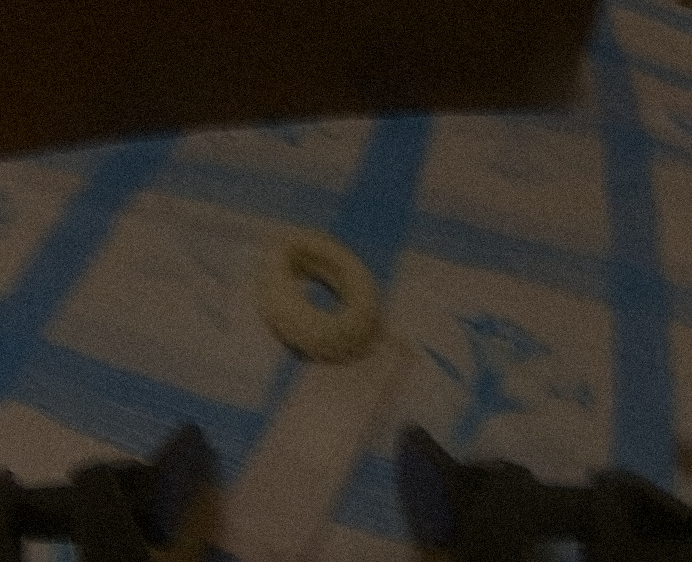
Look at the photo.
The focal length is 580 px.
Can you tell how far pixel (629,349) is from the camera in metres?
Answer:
0.205
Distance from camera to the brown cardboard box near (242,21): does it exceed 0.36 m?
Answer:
No
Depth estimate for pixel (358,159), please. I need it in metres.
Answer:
0.260
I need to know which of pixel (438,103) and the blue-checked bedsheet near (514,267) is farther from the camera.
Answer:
pixel (438,103)
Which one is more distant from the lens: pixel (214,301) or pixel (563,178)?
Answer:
pixel (563,178)
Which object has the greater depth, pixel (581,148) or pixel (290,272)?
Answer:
pixel (581,148)
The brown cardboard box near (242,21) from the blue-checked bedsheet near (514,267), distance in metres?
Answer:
0.155
